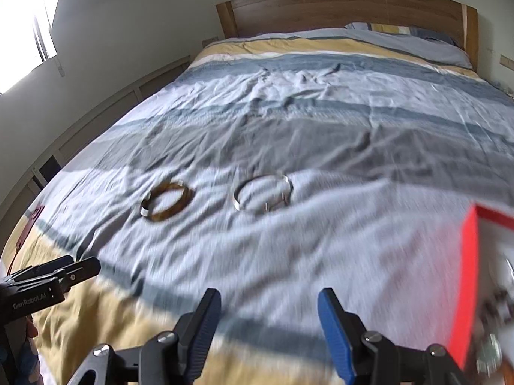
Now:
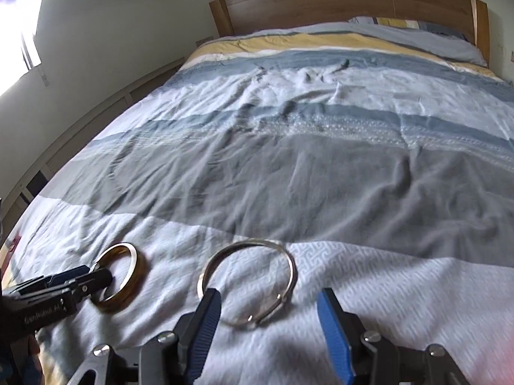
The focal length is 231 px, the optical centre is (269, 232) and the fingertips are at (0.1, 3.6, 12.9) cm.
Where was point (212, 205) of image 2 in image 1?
[237, 157]
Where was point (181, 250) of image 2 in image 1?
[218, 182]
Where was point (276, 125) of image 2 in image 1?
[279, 113]
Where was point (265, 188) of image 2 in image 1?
[272, 147]
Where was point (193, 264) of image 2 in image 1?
[227, 187]
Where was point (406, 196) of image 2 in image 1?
[363, 150]
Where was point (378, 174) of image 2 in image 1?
[346, 140]
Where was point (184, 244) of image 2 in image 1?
[220, 178]
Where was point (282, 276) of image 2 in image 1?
[284, 188]
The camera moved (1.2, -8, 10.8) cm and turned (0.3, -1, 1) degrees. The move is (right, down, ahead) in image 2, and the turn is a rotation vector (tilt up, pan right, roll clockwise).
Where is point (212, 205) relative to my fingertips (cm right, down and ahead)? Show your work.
In image 1: (237, 157)
Lens distortion: too large to triangulate
Depth by eye ≈ 21.1 cm
Right of the camera ≈ -5.4 cm
Down from the camera ≈ -2.6 cm
Offset = (right, down, depth) − fingertips = (-5.4, -2.6, 21.1) − (0.1, 3.6, 12.9) = (-5.5, -6.2, 8.2) cm
Between the fingers? no
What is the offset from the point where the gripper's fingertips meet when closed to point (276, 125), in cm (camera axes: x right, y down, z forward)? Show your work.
In image 1: (279, 113)
Lens distortion: too large to triangulate
Depth by eye ≈ 29.0 cm
Right of the camera ≈ 0.9 cm
Down from the camera ≈ -14.6 cm
Offset = (right, down, depth) − fingertips = (0.9, -14.6, 29.0) − (0.1, 3.6, 12.9) = (0.8, -18.2, 16.1) cm
Between the fingers? no
